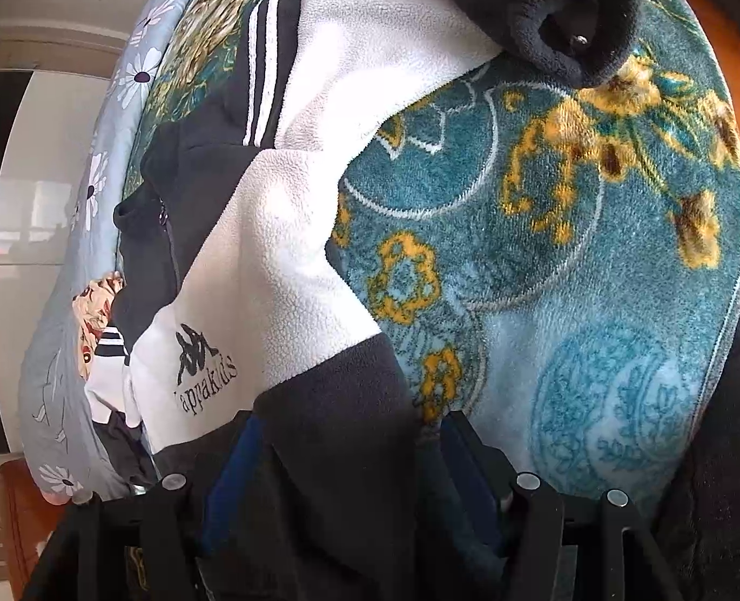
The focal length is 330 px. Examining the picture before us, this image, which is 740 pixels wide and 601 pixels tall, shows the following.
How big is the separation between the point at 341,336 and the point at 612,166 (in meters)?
0.126

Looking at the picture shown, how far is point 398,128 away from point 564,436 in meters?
0.146

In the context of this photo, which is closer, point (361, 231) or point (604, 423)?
point (604, 423)

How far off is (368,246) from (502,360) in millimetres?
79

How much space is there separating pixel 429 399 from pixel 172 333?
0.234 m

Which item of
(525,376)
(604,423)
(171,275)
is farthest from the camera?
(171,275)

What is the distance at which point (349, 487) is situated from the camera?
0.400 feet

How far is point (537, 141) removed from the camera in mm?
107

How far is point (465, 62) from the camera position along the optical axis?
0.114 metres

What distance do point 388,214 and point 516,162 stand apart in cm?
6.1

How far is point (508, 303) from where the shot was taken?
0.116 m

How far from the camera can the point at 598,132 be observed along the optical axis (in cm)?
9.2

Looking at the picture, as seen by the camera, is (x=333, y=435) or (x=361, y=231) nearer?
(x=333, y=435)

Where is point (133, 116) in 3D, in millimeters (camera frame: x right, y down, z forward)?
(-442, -372, 442)

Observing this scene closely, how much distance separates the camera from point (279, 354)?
0.139 metres

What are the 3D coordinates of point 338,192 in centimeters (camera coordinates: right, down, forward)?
(-1.5, -5.5, 16.2)

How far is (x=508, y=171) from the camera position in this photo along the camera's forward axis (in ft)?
0.381

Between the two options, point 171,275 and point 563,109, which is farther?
point 171,275

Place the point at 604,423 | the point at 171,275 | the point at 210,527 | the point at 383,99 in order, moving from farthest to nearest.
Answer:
1. the point at 171,275
2. the point at 383,99
3. the point at 604,423
4. the point at 210,527

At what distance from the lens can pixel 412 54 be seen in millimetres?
117

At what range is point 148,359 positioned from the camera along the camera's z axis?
283 mm

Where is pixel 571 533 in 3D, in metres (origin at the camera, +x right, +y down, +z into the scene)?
(0.053, 0.057, 0.057)
